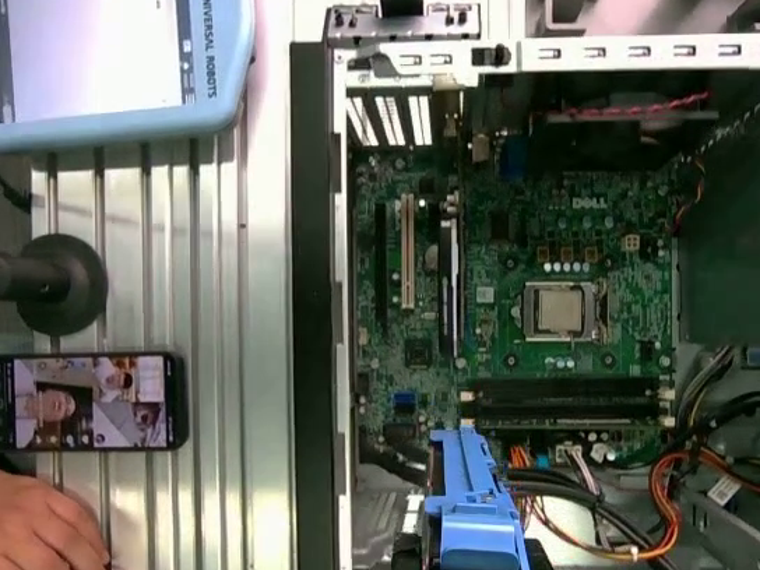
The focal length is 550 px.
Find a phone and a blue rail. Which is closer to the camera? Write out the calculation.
Phone: pixel (87, 400), depth ~ 44.0 cm
Blue rail: pixel (471, 510), depth ~ 13.9 cm
Depths: 13.9 < 44.0
Closer to the camera: blue rail
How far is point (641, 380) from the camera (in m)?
0.42
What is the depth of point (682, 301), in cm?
43.0
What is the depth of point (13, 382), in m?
0.44
